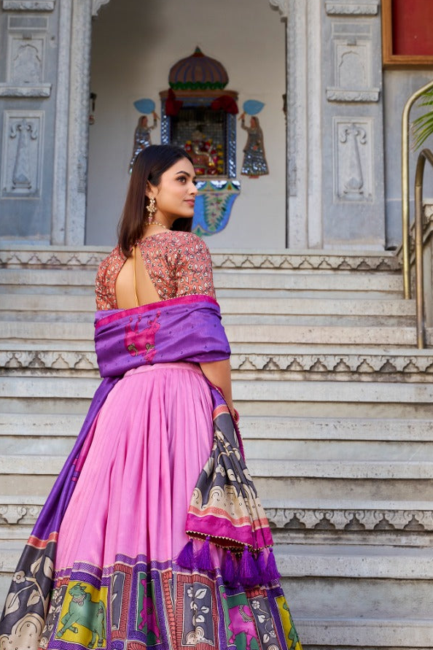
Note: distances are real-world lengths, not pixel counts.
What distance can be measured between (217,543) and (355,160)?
243 inches

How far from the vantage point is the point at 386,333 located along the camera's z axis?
6158 mm

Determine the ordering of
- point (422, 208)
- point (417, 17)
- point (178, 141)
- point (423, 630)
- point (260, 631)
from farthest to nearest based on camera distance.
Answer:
point (178, 141)
point (417, 17)
point (422, 208)
point (423, 630)
point (260, 631)

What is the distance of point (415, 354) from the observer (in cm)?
573

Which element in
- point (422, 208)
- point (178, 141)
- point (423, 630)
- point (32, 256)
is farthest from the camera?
point (178, 141)

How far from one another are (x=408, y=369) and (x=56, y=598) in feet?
9.83

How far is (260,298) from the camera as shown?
657 centimetres

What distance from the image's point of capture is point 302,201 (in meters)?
8.88

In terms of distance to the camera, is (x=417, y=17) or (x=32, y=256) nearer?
(x=32, y=256)

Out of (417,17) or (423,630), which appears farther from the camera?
(417,17)

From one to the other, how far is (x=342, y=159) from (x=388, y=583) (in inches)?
201

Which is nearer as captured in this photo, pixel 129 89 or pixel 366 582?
pixel 366 582

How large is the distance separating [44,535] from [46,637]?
0.25m

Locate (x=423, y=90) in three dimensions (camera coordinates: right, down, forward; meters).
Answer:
(0.98, -1.10, 6.43)

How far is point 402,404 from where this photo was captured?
5.44 metres

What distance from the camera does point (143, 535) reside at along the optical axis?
3.02m

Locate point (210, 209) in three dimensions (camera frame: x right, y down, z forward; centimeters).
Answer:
(-5, -102, 1206)

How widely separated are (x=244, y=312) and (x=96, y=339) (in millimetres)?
3068

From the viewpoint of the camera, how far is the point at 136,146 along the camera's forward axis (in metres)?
12.1

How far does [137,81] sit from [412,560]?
881 centimetres

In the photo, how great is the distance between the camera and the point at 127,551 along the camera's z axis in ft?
9.84

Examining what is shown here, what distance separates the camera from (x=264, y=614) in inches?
120

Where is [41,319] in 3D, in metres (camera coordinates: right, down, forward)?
(-0.83, -0.02, 6.52)
